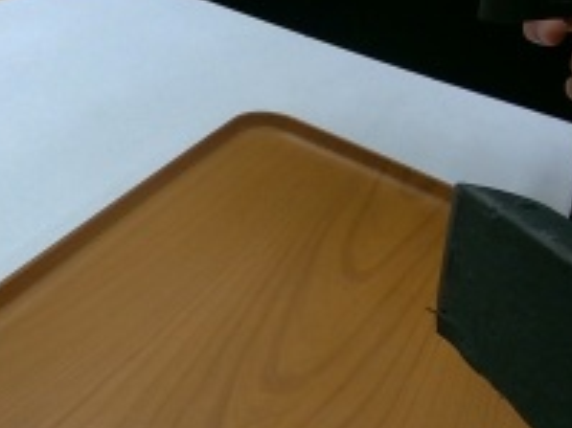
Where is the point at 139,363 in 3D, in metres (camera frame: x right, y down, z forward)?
(-0.063, 0.065, 0.266)

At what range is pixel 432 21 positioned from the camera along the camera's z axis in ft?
3.115

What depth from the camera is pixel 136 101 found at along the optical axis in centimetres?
45.0

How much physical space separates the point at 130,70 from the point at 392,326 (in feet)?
0.970

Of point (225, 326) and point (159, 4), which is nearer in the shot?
point (225, 326)

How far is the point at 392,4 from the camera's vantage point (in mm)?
962

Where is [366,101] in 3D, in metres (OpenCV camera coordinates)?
(0.064, -0.092, 0.528)

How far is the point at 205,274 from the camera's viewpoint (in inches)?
12.58

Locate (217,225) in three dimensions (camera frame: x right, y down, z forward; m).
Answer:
(-0.039, 0.006, 0.352)

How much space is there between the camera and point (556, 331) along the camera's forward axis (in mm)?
84

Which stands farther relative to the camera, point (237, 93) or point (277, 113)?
point (237, 93)

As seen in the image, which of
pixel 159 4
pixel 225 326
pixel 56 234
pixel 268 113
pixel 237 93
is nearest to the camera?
pixel 225 326

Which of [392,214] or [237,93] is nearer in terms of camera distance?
[392,214]

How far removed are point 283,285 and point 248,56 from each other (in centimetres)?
29.2

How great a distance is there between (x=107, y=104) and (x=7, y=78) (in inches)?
3.23

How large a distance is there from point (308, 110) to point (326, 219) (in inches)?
5.58

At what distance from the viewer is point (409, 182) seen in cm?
42.8

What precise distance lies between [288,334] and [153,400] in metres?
0.075

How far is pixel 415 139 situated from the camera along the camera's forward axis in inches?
19.42

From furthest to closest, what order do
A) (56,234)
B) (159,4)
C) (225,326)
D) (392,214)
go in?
1. (159,4)
2. (392,214)
3. (56,234)
4. (225,326)

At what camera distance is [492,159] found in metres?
0.493

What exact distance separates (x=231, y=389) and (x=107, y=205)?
0.396 ft

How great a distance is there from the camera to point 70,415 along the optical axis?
23.8cm
